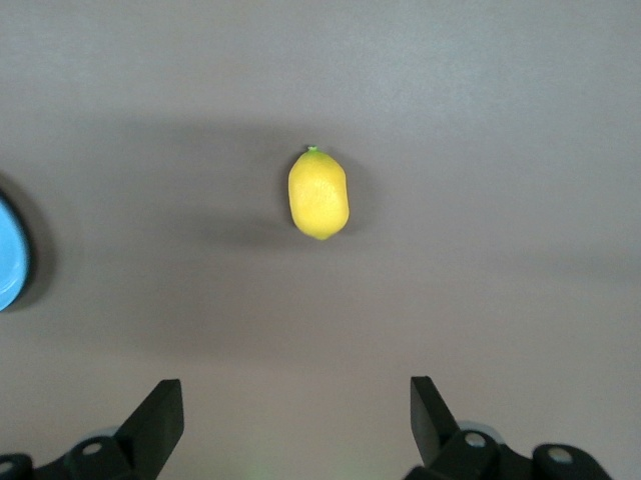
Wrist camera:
Relative to the gripper, how far over to the left or right is the lemon at <318, 205>, in cm? A rough figure will do.
1 cm to the right
Relative to the gripper, how far over to the left or right is the blue plate at <14, 249>?
1) 34 cm to the right
2) 34 cm to the left
2
What is the up/down distance the TCP must travel in the tool frame to align with the lemon at <318, 205>?
1) 7 cm up
2) 7 cm down
1
